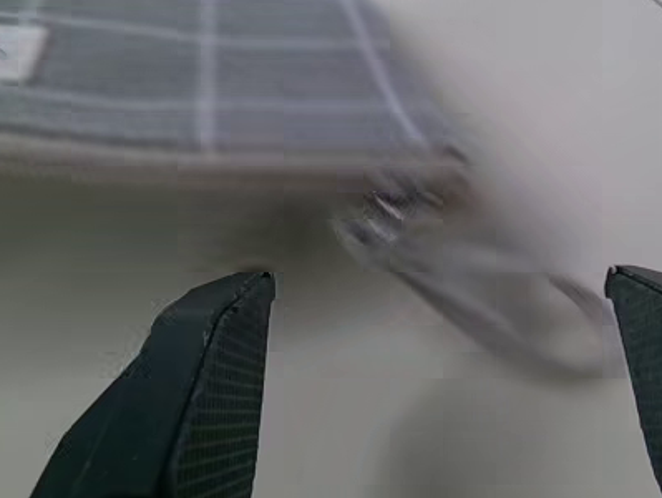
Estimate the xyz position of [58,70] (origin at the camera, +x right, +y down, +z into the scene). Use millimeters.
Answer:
(-56, -37, 138)

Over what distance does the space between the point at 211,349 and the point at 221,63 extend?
93 millimetres

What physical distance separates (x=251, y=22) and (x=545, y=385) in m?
0.117

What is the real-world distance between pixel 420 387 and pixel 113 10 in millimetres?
116

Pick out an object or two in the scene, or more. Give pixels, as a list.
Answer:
- zip pull cord [498,306]

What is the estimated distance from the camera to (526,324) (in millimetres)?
127

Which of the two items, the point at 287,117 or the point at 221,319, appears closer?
the point at 221,319

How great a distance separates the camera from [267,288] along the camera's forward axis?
102mm

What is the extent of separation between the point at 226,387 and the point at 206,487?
1.2cm

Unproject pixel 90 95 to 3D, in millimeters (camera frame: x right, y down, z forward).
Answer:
(-46, -30, 131)

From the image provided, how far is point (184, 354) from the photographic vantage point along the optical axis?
0.071 metres

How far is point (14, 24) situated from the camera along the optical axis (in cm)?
15.1

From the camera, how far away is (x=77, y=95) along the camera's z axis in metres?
0.130

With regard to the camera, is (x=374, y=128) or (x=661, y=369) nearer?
(x=661, y=369)

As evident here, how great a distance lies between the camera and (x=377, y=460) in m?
0.110

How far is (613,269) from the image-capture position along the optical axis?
0.100 meters

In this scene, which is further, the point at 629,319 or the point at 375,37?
the point at 375,37

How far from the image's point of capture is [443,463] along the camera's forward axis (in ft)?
0.359
